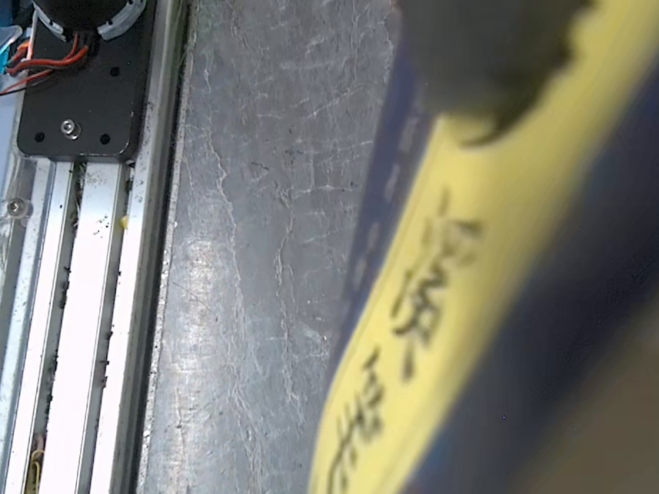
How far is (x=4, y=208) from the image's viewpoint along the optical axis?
0.302 m

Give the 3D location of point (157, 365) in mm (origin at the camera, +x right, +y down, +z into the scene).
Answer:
(-95, 62, 281)

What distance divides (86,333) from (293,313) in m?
0.117

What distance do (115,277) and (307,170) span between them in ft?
0.407

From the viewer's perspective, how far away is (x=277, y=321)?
0.281 m

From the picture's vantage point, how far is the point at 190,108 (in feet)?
1.031

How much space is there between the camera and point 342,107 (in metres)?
0.307

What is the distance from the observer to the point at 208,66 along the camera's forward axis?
320mm

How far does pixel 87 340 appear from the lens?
287 millimetres

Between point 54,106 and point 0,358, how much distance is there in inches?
5.50

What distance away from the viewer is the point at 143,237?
296mm

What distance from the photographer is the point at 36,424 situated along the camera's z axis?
281mm

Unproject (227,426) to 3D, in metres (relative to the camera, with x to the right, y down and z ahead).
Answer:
(-0.054, 0.090, 0.271)

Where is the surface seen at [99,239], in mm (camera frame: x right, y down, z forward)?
(-132, -3, 298)

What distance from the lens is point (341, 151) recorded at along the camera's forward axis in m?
0.301

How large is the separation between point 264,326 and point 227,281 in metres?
0.031
